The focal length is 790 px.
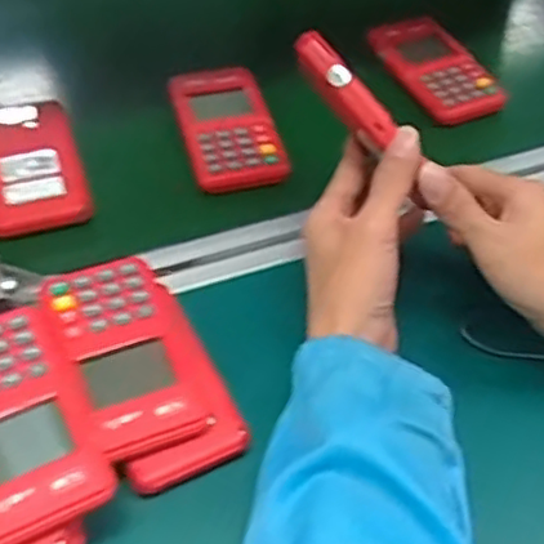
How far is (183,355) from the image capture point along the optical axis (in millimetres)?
461

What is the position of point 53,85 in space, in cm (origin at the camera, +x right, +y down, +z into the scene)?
(-34.8, -29.7, 128.4)

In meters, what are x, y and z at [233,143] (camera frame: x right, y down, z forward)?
(-0.028, -0.096, 0.596)

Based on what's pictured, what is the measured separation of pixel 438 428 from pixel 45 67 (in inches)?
40.48

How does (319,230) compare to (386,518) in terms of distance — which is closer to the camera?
(386,518)

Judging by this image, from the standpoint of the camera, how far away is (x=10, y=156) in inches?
23.03

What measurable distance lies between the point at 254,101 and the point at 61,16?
674mm

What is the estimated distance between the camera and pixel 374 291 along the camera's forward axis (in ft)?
1.447

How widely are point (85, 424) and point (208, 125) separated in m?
0.283

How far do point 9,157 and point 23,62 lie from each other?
2.389 feet

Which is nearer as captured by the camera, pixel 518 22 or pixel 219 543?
pixel 219 543

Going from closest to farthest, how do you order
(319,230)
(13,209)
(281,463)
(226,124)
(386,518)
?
(386,518) → (281,463) → (319,230) → (13,209) → (226,124)

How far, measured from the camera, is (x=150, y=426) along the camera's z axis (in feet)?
1.397

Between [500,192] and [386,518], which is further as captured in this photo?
[500,192]

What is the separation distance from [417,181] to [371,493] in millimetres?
181

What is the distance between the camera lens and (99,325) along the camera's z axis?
46.7cm

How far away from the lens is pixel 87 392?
43.4cm

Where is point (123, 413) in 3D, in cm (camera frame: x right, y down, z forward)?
(-8.0, 7.6, 42.8)

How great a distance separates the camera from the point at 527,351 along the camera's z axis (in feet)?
1.516

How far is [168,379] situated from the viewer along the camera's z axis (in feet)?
1.461

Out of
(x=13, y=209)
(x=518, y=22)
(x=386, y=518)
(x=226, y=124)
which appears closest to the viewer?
(x=386, y=518)

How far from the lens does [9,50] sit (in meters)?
1.233

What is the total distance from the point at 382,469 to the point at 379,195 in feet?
0.515
